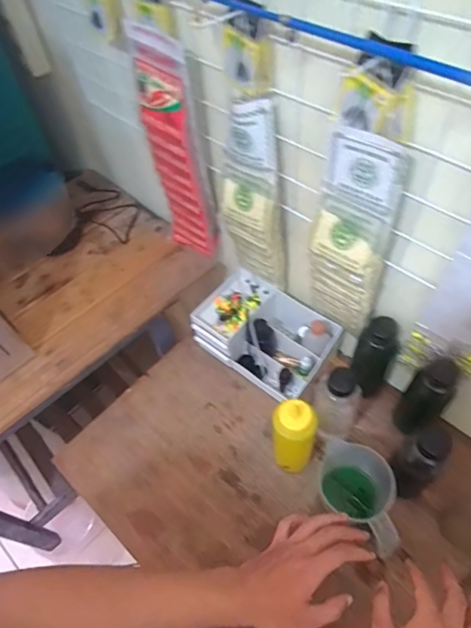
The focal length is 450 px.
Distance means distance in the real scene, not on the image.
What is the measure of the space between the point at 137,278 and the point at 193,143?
30.5cm

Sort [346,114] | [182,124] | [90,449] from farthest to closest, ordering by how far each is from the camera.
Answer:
[90,449]
[182,124]
[346,114]

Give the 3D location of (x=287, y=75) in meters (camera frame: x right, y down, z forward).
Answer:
(0.059, -0.270, 0.504)

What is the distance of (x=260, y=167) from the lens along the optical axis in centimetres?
60.0

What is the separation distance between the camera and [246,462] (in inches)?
29.23

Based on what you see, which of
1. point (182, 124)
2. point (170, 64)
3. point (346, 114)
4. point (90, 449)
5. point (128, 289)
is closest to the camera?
point (346, 114)

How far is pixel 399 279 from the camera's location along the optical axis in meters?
0.64

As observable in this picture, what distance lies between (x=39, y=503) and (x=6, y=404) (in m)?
0.46

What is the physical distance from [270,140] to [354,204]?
14.3 centimetres

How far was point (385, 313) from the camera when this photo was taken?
672mm

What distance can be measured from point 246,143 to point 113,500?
58.1 centimetres

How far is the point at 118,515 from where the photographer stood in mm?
701

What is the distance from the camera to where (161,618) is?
0.42 metres

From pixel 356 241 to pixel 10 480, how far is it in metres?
1.37

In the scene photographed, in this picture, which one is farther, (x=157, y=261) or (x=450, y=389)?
(x=157, y=261)

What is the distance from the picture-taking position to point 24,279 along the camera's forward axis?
2.914 feet

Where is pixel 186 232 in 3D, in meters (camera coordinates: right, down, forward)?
(-0.097, -0.161, 0.884)

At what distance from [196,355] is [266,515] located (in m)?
0.30

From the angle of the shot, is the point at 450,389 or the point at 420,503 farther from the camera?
the point at 420,503

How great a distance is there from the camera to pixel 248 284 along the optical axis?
835 millimetres

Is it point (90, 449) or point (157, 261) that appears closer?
point (90, 449)

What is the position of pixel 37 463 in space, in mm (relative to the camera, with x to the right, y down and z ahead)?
(-480, 361, 1077)

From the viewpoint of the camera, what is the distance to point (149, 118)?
2.171ft
